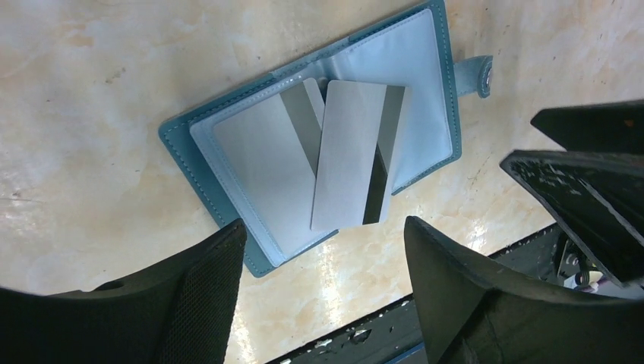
Q: Which way should the end effector shift to line up with the thin silvery credit card at pixel column 367, row 106, left or right?
A: Pretty sure it's right.
Q: How far past the fingertips, in the pointing direction, is the thin silvery credit card at pixel column 367, row 106?
A: Roughly 6.3cm ahead of the tips.
